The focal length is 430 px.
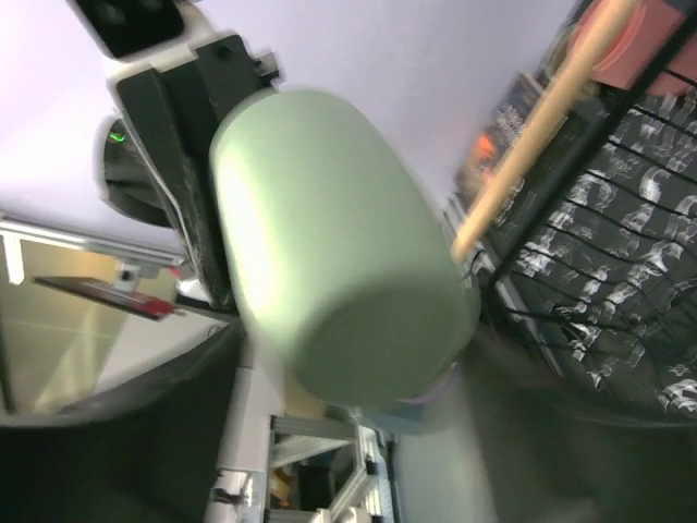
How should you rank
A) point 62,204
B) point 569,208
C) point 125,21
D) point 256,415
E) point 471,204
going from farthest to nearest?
point 256,415 → point 62,204 → point 471,204 → point 569,208 → point 125,21

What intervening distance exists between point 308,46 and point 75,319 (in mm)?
3087

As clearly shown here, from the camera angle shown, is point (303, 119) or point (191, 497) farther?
point (303, 119)

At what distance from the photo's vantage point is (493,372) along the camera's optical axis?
0.389 ft

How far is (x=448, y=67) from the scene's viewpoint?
2.227 ft

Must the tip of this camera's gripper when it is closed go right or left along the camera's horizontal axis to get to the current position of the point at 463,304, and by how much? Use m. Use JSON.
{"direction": "right", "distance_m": 0.029}

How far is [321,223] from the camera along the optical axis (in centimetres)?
10.3

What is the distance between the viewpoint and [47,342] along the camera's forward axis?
10.162ft

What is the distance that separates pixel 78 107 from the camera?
26.84 inches

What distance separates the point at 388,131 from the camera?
746 mm

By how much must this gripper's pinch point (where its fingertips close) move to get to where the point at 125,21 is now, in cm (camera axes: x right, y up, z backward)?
(-10.2, 13.1, -4.3)

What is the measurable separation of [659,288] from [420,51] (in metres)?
0.480

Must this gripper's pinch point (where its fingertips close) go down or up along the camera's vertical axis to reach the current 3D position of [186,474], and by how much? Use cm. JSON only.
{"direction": "down", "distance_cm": 3.3}

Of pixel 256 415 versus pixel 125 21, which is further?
pixel 256 415

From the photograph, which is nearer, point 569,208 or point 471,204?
point 569,208

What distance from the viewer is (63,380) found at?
338.4cm

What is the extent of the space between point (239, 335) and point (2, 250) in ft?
10.603

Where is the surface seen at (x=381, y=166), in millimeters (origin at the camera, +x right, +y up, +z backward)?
(8, 28, -119)

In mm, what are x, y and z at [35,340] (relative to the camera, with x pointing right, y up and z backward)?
(-2319, -543, -3080)

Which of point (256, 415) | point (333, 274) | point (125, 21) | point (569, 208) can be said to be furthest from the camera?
point (256, 415)

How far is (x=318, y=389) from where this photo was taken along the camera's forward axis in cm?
11.0

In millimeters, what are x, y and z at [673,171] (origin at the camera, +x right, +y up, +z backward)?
(309, 91, -406)

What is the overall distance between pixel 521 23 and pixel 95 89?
0.670 metres

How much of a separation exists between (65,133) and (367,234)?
0.807 m

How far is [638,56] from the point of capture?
0.408m

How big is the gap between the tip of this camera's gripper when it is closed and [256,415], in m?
2.551

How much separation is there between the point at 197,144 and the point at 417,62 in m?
0.584
